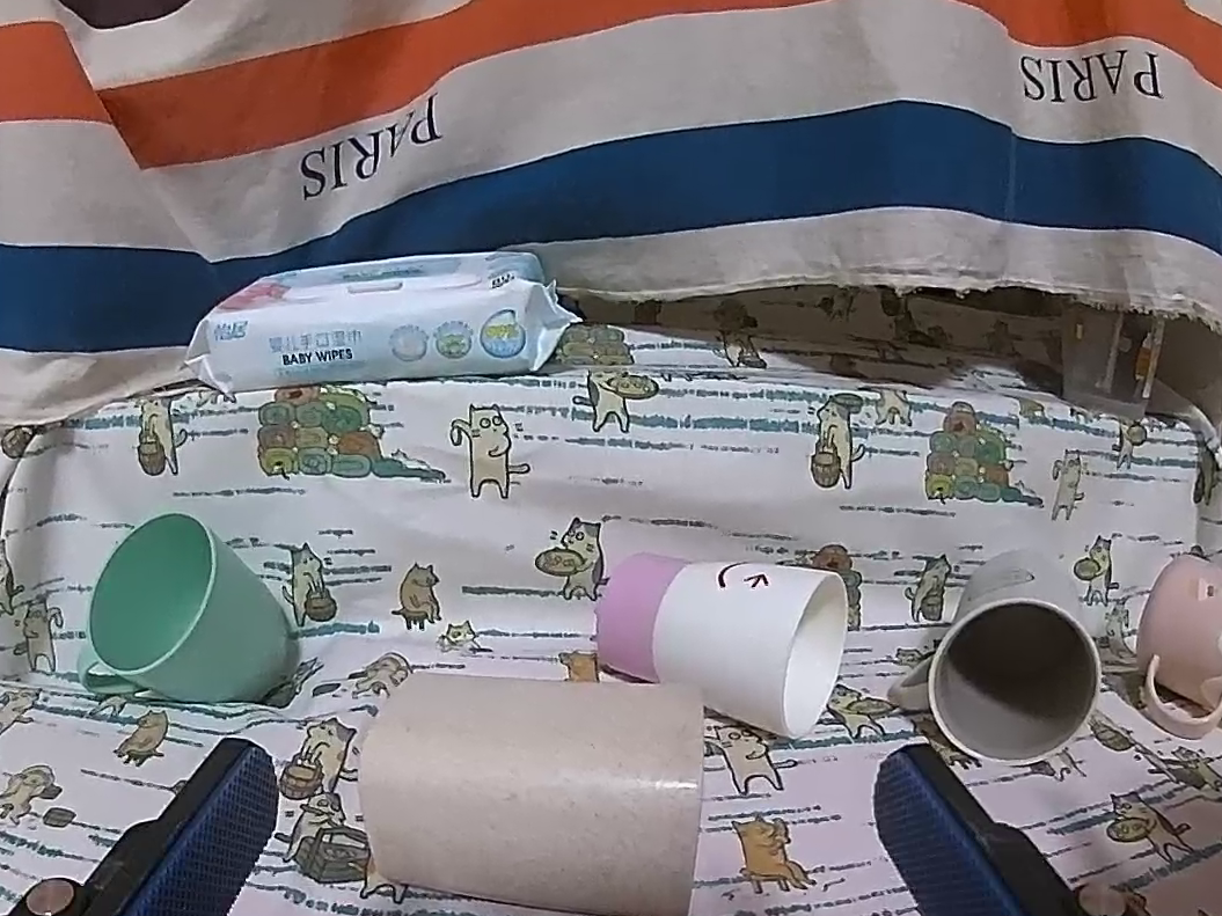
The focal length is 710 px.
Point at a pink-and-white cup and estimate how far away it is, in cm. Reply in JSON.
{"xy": [726, 642], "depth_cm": 30.2}
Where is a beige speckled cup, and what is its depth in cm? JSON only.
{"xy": [535, 798], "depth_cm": 19.5}
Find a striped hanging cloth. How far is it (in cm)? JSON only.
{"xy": [576, 57], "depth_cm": 36.4}
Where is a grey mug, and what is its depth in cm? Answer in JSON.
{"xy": [1016, 682], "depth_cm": 33.4}
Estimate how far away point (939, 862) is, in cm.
8.3
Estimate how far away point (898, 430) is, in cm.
39.2
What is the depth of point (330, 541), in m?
0.389
